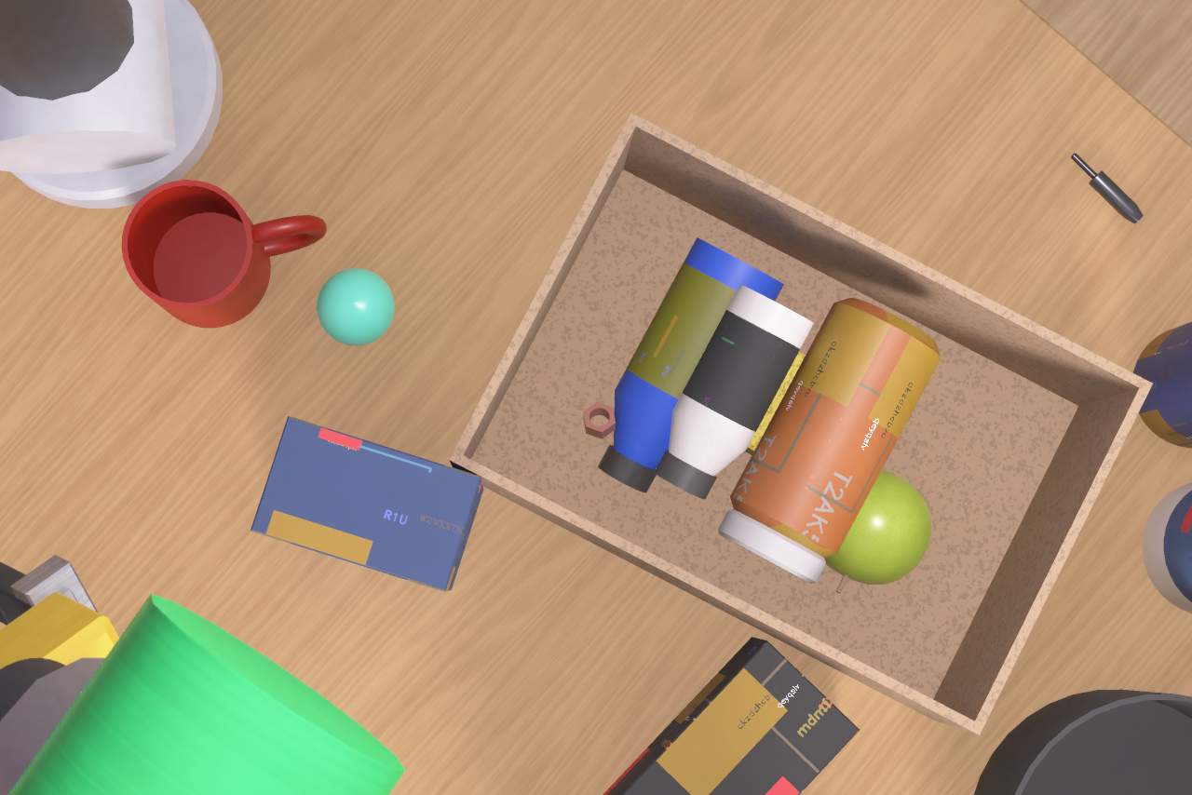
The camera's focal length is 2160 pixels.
In this image, the depth of the jar at column 830, row 437 is roughly 1090 mm.
The camera's distance to the bottle at column 673, row 358 comes out to 1132 mm.
Seen from the camera, the nut at column 602, row 411 lies at a depth of 1155 mm.
How much farther the spot at column 1090, row 174 is than the spot at column 255, row 702 from the camera: 513 mm.
In this image, the depth of the ball at column 355, row 306 is roughly 1165 mm.
Of the spot at column 307, row 707 and the spot at column 843, row 491, the shallower in depth is the spot at column 307, row 707.
